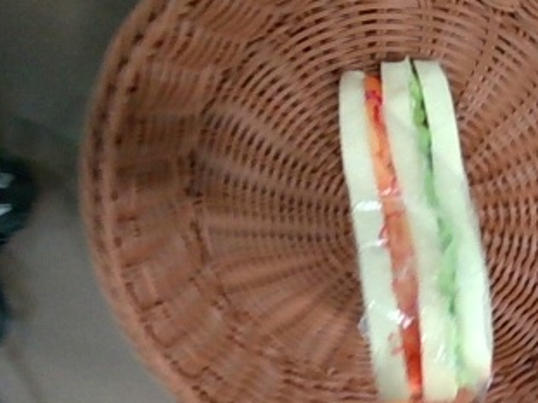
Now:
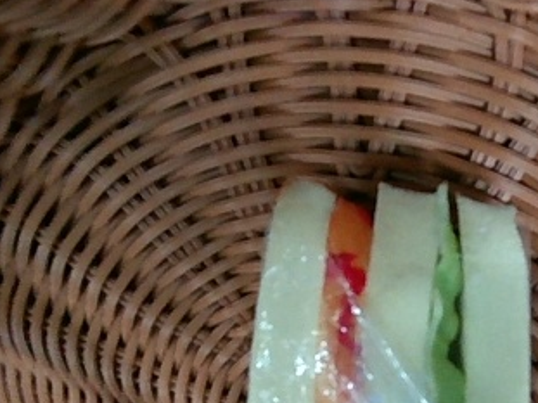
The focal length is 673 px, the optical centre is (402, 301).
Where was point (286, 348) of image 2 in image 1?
[353, 128]
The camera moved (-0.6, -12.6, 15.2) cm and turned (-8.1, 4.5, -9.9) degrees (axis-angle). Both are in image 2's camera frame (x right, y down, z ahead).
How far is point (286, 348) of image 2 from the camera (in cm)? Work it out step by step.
Same point in image 1: (353, 128)
Lens distortion: small
With the camera's turn undone = (353, 128) rotated by (8.1, -4.5, 9.9) degrees = (337, 10)
Parallax in y = 10 − 348 = -338 px
Pixels from centre = 10 − 301 = -291 px
Depth = (focal length × move down − pixels from centre × move ahead) / parallax = (673 × (-12.6) − (-291) × 15.2) / (-338) = (-8479.8 − (-4423.2)) / (-338) = -4056.6 / (-338) = 12.0 cm
